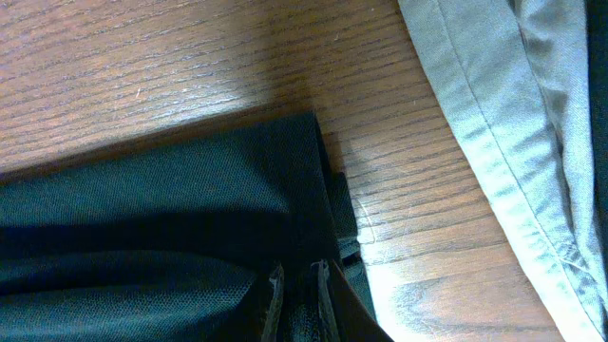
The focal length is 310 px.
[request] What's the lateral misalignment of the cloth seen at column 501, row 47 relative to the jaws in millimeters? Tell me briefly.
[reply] Estimate: 72 mm to the right.
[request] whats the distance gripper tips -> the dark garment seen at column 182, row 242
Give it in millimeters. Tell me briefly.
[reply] I estimate 70 mm.
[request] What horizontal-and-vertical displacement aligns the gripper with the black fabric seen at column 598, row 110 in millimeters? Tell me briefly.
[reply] Shift 96 mm to the right and 47 mm up.
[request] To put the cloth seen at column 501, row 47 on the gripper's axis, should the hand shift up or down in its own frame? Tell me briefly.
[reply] It's up.
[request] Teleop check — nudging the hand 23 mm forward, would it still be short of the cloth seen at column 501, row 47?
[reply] Yes.
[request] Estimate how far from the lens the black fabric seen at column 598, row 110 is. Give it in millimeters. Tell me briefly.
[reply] Close to 99 mm.
